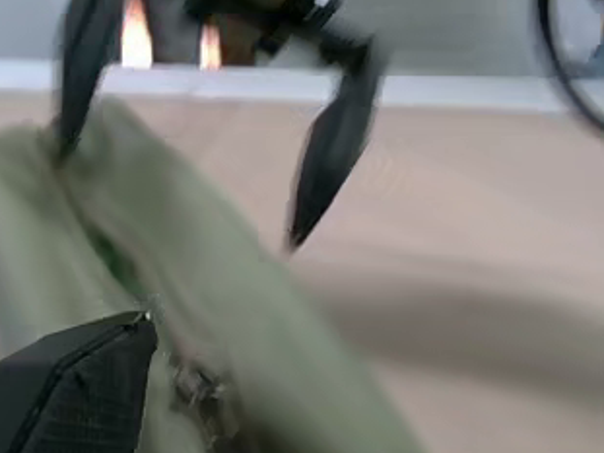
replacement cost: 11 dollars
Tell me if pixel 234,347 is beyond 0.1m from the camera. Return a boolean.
True
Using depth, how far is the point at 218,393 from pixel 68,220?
0.083m
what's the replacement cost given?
11 dollars
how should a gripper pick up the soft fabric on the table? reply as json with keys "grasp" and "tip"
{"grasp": "pinch a raised fold between the fingertips", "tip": "lift slowly so it doesn't slip or snag"}
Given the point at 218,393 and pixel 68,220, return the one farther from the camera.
Pixel 68,220
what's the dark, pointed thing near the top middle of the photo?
it looks like a finger of the robot's gripper.
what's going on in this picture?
a blurry close-up shows dark gripper fingers around a piece of pale green fabric over a beige surface.
